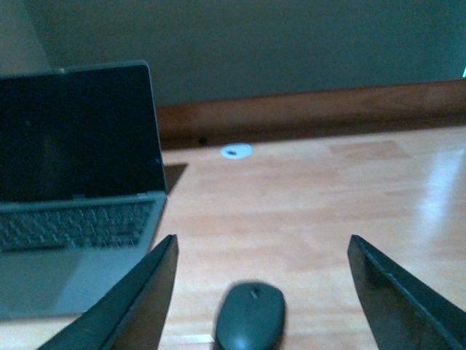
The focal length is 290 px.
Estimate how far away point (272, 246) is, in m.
0.365
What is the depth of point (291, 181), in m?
0.482
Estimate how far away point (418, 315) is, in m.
0.067
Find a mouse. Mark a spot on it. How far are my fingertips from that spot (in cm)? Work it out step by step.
Where the fingertips would meet: at (256, 243), depth: about 10.0 cm
Mouse: at (253, 309), depth: about 25.8 cm
Forward = object depth - fingertip depth = 25.8 - 10.0 = 15.8 cm
Right of the fingertips: about 1.0 cm
Down from the fingertips: about 9.5 cm
Straight-line distance = sqrt(forward^2 + right^2 + down^2) = sqrt(15.8^2 + 1.0^2 + 9.5^2) = 18.5 cm
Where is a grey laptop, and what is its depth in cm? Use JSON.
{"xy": [78, 242], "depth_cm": 39.6}
